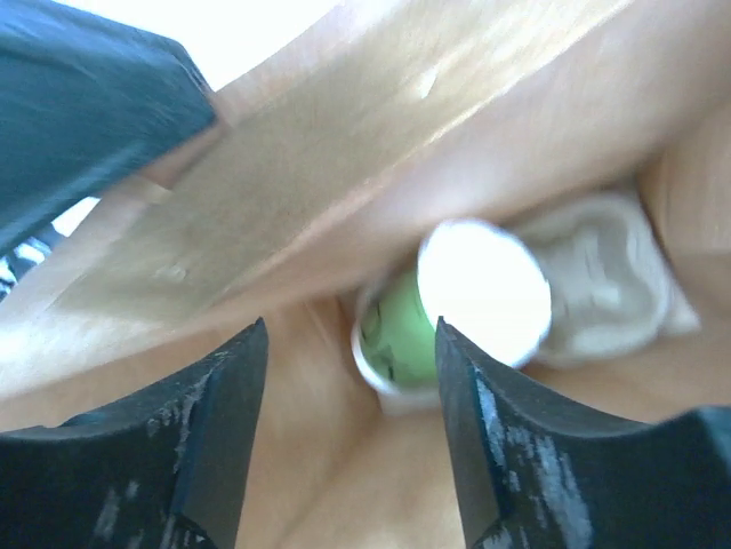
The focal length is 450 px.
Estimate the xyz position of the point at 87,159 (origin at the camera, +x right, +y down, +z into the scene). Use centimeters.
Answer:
(-4.8, -2.0, 7.6)

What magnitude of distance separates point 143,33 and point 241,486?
4.04 inches

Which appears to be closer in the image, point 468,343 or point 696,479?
point 696,479

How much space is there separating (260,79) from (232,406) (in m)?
0.074

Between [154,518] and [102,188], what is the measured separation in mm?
57

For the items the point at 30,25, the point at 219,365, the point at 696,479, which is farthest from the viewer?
the point at 219,365

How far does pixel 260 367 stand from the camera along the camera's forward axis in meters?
0.136

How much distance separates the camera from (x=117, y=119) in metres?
0.075

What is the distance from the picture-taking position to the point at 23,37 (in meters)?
0.063

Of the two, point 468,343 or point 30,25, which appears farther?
point 468,343

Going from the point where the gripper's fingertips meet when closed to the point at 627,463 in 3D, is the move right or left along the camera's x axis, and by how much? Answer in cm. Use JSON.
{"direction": "right", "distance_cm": 3.2}

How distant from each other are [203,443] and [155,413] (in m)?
0.015

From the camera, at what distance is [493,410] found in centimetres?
8.0

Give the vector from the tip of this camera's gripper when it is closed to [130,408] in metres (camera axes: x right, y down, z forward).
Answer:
(-0.038, 0.005, -0.066)

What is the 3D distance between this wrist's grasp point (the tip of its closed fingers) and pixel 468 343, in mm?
43

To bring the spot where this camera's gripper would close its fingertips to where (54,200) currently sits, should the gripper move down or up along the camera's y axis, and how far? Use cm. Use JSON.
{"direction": "up", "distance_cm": 3.3}

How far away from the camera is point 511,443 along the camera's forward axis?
6.9cm

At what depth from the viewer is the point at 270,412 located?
21.9 cm

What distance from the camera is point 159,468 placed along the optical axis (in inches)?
2.76

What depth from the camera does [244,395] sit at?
0.117 metres

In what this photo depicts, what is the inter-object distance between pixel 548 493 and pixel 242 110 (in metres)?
0.089

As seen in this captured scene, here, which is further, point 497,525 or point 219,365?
point 219,365

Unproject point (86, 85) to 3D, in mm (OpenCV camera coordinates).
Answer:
(-44, -30, 70)

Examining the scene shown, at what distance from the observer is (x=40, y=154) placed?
0.073 m

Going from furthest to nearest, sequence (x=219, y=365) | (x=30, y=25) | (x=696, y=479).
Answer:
(x=219, y=365) → (x=30, y=25) → (x=696, y=479)

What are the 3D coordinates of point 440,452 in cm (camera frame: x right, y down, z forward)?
(3.8, 9.2, 23.6)

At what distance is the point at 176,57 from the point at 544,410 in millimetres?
89
